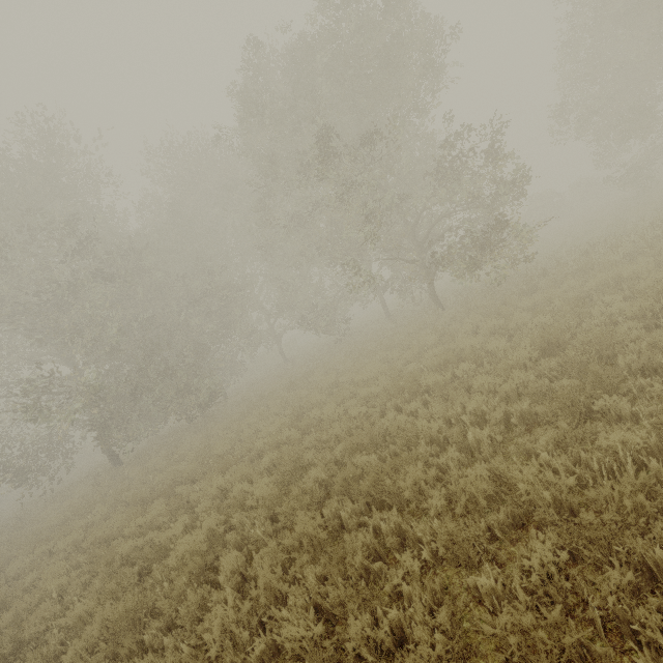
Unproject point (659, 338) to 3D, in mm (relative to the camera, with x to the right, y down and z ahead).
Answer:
(5007, 103, 5062)

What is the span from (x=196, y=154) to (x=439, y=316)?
17851mm

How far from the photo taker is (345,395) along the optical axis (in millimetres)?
10328

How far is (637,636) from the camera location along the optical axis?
2.36 metres

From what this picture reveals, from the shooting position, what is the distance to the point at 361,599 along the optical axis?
11.3 ft

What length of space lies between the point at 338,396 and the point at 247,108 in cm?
1234

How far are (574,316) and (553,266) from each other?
275 inches

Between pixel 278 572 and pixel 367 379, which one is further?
pixel 367 379

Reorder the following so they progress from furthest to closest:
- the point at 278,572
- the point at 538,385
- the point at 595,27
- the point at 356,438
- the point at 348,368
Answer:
the point at 595,27 → the point at 348,368 → the point at 356,438 → the point at 538,385 → the point at 278,572

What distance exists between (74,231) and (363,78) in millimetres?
13750

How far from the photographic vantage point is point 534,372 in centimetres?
629

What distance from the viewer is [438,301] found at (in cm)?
1656

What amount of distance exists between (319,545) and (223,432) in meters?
10.0

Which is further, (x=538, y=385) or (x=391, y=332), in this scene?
(x=391, y=332)

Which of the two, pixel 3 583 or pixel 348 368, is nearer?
pixel 3 583

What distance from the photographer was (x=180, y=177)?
23.0 metres

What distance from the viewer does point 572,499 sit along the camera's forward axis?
3357 mm

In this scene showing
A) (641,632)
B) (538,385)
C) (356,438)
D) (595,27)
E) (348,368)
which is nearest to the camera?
(641,632)

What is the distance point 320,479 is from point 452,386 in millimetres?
3553

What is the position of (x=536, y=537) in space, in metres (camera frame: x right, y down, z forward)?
(2.06, 2.07, 3.34)

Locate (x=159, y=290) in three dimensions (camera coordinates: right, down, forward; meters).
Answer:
(-10.01, -2.37, 19.23)

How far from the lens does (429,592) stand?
315 centimetres

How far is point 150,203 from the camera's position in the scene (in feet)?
76.4
